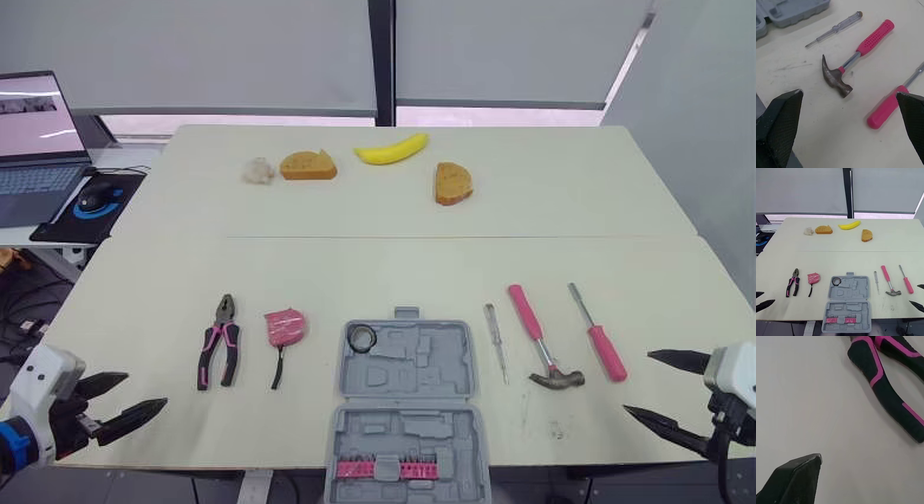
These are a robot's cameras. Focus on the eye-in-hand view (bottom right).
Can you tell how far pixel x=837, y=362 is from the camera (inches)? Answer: About 7.8 in
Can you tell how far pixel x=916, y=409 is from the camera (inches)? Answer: About 7.0 in
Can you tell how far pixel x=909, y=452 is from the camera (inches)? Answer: About 6.5 in
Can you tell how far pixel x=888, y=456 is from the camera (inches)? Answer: About 6.5 in
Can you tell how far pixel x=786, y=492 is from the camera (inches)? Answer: About 2.6 in
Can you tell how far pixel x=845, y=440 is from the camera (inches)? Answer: About 6.8 in
